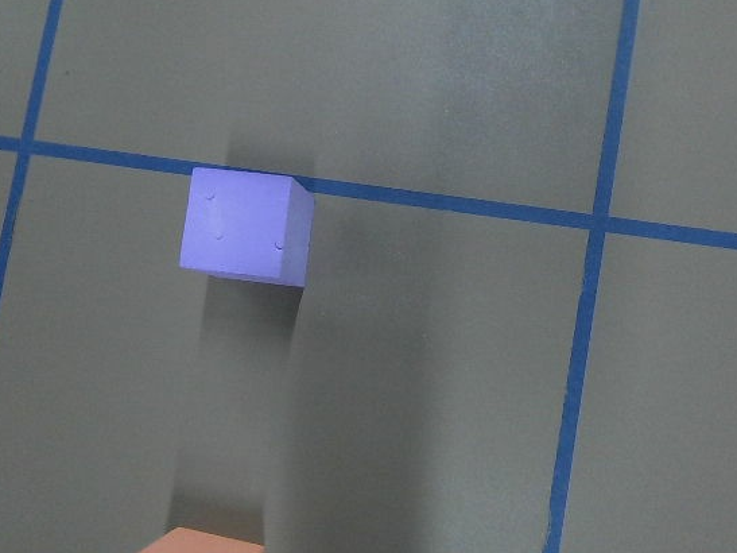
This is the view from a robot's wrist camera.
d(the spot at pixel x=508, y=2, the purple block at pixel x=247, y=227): 23.1 centimeters.
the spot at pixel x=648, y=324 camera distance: 38.3 centimeters.
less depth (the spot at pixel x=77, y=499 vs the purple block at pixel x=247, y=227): The purple block at pixel x=247, y=227.
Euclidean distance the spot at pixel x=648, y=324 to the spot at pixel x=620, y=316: 1.8 centimeters.
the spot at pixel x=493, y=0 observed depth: 41.8 centimeters.
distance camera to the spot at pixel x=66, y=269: 43.9 centimeters.
